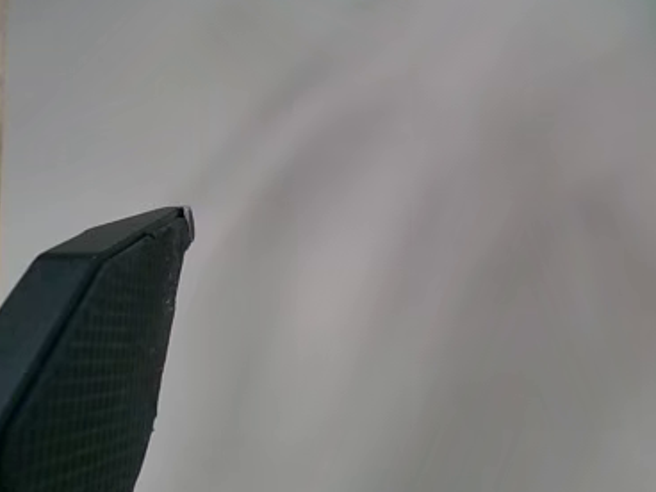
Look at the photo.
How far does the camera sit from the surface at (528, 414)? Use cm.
That's 14.1 centimetres.

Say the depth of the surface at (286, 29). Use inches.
8.1 inches or so.

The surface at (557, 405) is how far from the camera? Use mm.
About 142 millimetres.

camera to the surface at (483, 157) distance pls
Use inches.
Looks like 7.0 inches.

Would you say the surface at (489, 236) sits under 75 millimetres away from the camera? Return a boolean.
false

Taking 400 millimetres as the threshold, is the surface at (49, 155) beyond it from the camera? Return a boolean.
false

